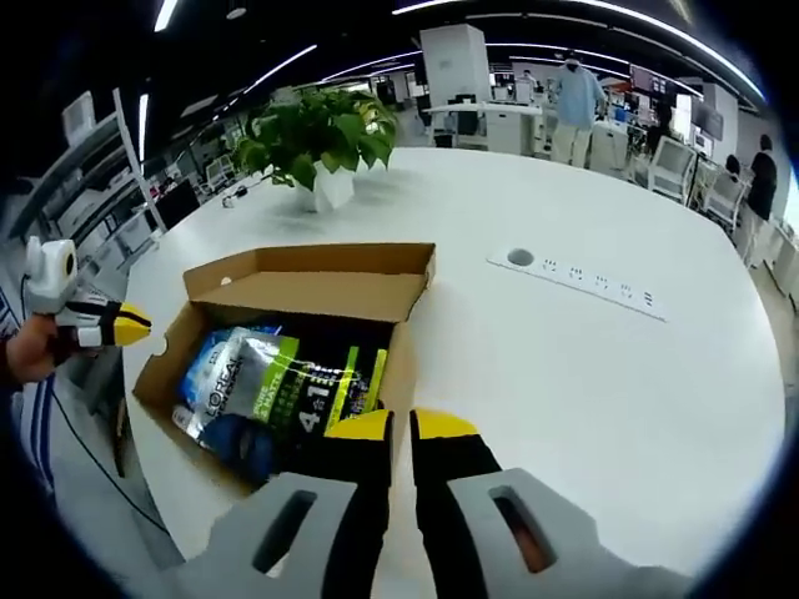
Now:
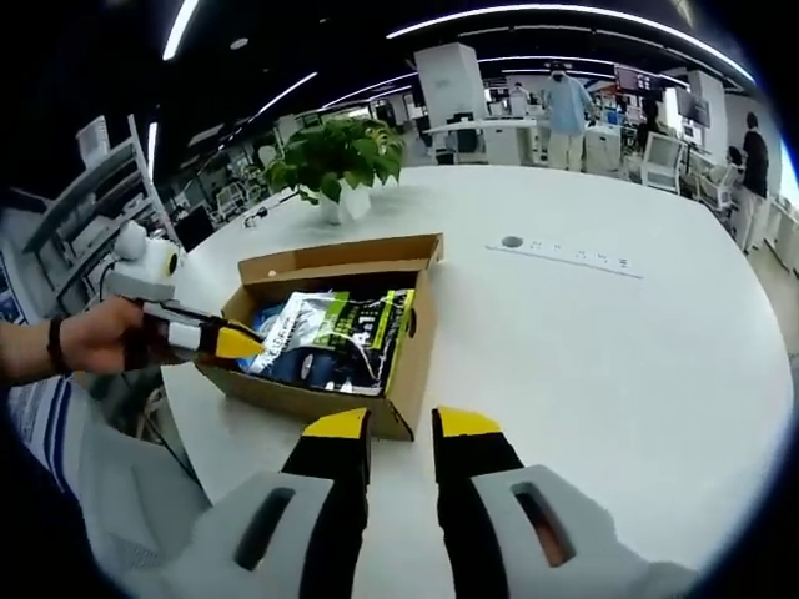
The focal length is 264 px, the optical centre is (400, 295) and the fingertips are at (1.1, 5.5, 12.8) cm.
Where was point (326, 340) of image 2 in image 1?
[267, 412]
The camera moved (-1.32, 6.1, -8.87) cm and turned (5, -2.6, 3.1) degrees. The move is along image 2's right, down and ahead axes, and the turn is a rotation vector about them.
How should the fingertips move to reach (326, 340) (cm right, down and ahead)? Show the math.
Same point in image 1: (267, 412)
Lens distortion: too large to triangulate
Depth by eye ≈ 24.7 cm
Right of the camera ≈ -7.2 cm
Down from the camera ≈ 4.3 cm
From the fingertips = (right, down, depth) - fingertips = (-7.2, 4.3, 24.7) - (1.1, 5.5, 12.8) = (-8.3, -1.2, 11.9) cm
Between the fingers? no
